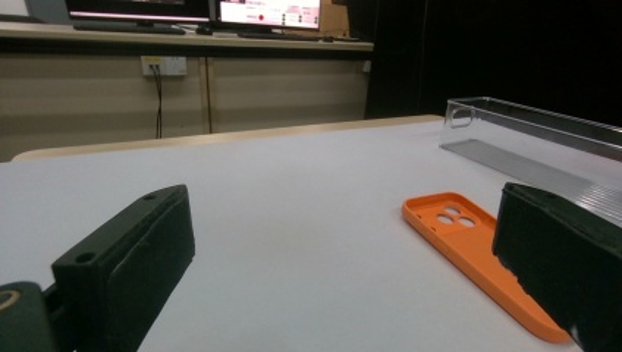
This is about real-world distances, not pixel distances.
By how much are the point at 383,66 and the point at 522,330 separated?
1398 millimetres

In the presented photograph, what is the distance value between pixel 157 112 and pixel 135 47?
0.928ft

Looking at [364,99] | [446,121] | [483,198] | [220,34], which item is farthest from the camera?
[364,99]

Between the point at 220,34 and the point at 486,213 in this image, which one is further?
the point at 220,34

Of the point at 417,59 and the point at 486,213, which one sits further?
the point at 417,59

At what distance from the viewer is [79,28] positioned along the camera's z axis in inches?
48.74

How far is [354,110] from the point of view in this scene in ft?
6.443

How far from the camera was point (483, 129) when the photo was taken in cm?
42.7

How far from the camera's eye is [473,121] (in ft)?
1.436

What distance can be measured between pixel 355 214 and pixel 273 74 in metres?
1.415

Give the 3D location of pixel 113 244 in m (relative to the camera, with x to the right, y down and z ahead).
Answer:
(-0.038, 0.013, 0.060)

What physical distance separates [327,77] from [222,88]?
23.12 inches

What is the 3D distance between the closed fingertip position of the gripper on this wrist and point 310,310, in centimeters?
11.8

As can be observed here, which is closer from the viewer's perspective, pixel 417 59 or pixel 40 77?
pixel 40 77

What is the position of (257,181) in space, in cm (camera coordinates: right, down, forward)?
(-5.9, 0.5, 35.0)

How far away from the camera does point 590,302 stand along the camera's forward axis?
6.3 centimetres

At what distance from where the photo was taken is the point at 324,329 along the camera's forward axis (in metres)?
0.190

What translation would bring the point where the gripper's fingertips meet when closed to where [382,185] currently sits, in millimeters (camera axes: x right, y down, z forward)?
(71, 3, 249)

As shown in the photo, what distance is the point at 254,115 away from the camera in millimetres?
1635

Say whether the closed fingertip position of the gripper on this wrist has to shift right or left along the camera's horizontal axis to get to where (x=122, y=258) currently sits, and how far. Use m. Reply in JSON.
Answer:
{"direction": "left", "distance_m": 0.046}

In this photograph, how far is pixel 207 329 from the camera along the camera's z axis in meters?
0.184

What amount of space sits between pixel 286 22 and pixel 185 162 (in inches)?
65.19

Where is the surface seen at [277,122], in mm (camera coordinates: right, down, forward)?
(-182, -290, 1722)

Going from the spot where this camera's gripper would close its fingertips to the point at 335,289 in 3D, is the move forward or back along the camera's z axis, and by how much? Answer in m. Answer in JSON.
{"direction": "forward", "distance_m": 0.105}

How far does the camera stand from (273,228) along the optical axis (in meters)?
0.276

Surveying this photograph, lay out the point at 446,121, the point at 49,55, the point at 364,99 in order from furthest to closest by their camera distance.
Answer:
the point at 364,99 → the point at 49,55 → the point at 446,121

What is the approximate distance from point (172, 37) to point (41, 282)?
51.26 inches
